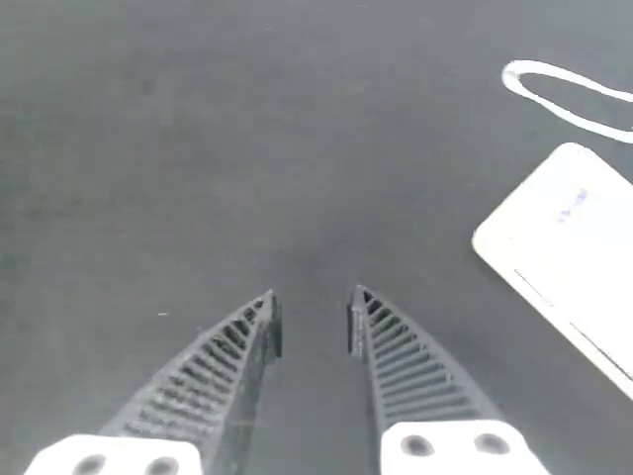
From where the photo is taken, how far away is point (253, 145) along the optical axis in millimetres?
191

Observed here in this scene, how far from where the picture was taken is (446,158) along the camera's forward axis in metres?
0.20

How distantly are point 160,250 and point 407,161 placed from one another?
111 millimetres

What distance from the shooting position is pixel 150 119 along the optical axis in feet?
0.63

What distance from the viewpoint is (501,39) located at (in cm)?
21.6

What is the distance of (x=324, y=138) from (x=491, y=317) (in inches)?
4.02

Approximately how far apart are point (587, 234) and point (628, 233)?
1.9 cm

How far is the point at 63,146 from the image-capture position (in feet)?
0.61

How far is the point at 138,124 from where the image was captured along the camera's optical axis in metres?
0.19

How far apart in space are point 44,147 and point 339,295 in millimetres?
135

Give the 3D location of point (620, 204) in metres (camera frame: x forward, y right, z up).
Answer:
(0.198, 0.138, 0.013)

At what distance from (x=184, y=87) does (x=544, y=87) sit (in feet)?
0.54

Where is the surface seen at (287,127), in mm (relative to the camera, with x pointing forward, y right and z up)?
(195, -10, 47)

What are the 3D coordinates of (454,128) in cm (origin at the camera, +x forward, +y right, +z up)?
(20.3, 6.6, 4.8)

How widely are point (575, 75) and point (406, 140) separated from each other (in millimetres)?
90

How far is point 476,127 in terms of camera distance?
0.668ft

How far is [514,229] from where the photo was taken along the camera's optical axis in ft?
0.63

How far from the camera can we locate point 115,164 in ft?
0.60
